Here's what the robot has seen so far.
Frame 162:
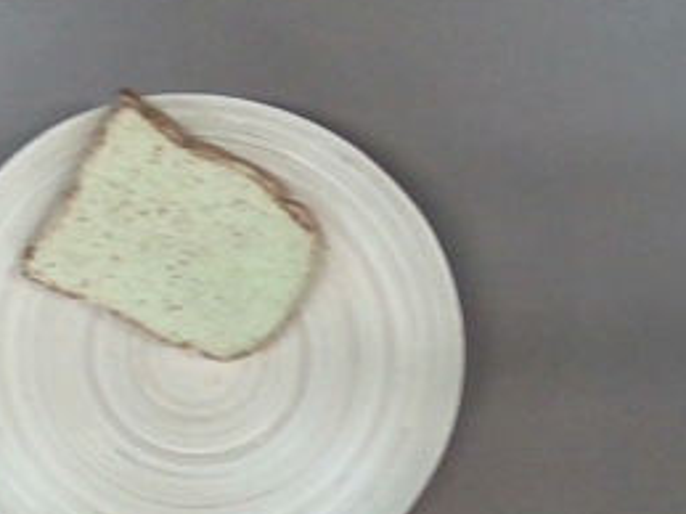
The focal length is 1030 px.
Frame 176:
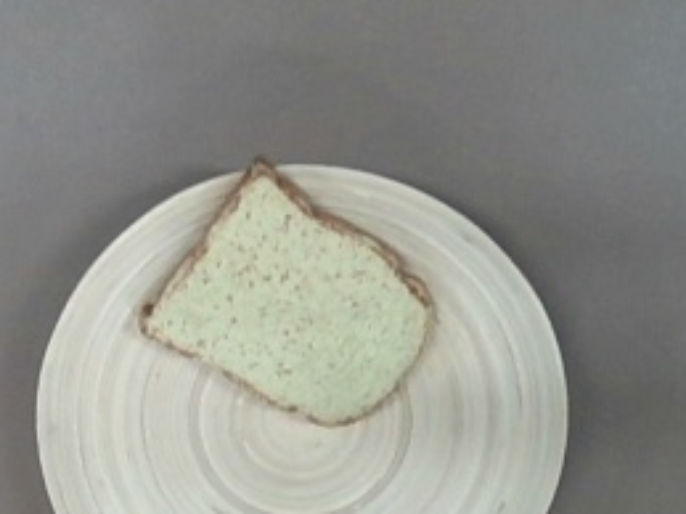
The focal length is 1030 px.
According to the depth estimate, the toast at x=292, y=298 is 22.3 inches from the camera.
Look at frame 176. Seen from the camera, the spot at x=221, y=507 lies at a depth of 23.9 inches.
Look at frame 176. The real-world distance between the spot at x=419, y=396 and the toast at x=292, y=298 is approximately 4.0 inches.
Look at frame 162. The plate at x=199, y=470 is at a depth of 23.9 inches.
